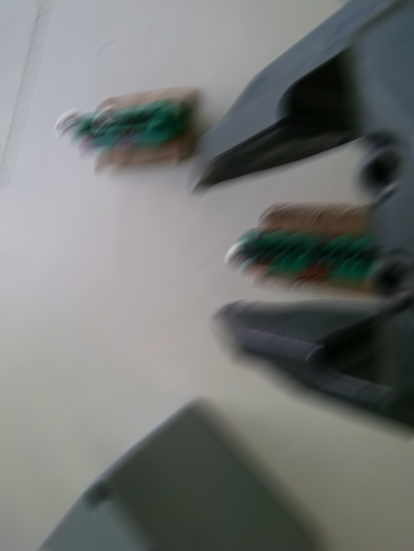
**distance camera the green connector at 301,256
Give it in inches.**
Close to 4.2 inches.

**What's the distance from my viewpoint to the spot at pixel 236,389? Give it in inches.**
Estimated at 5.7 inches.

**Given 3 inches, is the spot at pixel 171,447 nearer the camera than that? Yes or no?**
No

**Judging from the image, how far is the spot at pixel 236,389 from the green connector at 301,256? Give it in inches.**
Roughly 2.7 inches.

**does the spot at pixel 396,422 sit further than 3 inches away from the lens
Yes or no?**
No

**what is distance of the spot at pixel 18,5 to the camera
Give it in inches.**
That's 6.8 inches.

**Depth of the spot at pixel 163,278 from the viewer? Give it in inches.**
About 6.1 inches from the camera.

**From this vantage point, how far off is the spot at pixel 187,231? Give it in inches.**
The spot at pixel 187,231 sits about 5.7 inches away.

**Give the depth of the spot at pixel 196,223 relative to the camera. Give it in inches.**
It's about 5.6 inches away.

